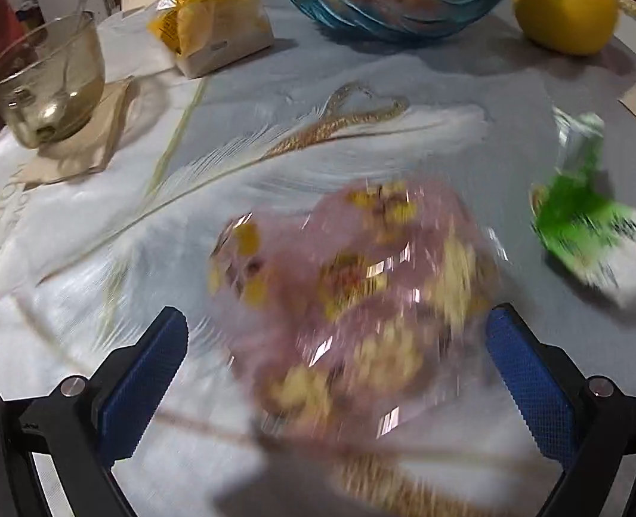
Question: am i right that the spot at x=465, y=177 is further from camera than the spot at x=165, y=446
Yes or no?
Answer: yes

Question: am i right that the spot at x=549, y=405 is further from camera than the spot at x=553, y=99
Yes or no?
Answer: no

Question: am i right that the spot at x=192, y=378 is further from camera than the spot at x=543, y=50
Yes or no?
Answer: no

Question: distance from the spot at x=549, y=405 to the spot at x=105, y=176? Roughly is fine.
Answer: 25 cm

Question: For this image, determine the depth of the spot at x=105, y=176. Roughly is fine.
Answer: 20 cm

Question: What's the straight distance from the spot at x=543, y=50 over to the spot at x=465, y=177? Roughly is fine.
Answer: 24 cm

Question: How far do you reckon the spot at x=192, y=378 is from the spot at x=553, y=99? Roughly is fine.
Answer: 31 cm

